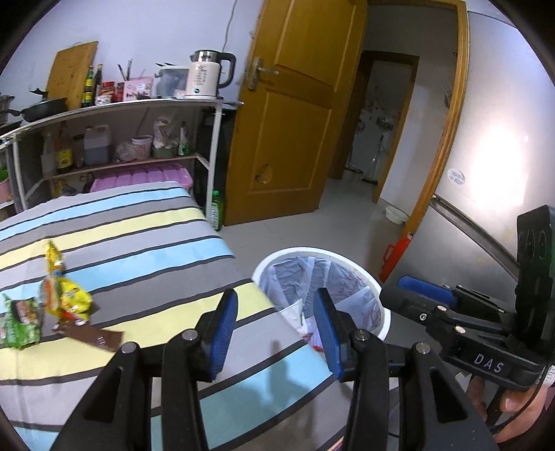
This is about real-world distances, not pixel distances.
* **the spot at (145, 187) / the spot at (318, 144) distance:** 1.209 metres
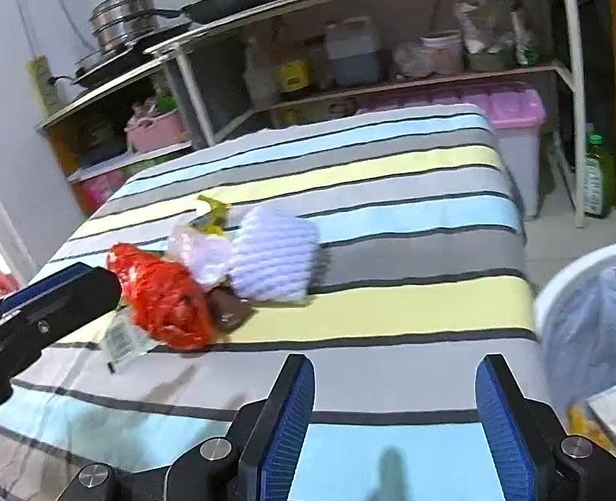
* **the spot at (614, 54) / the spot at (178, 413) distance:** 1.122 metres
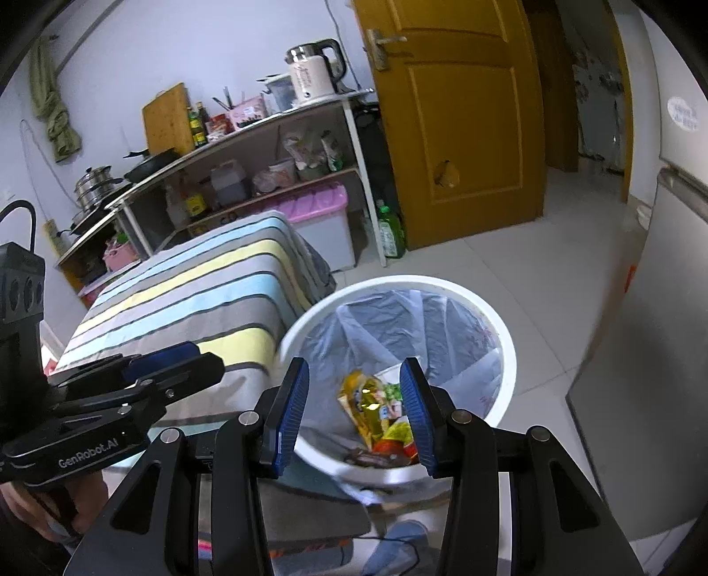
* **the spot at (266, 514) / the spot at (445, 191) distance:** 1.199 metres
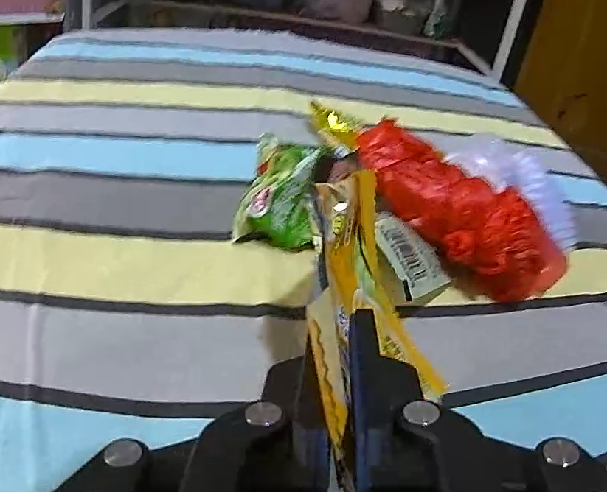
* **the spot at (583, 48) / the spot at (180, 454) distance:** 1.360 metres
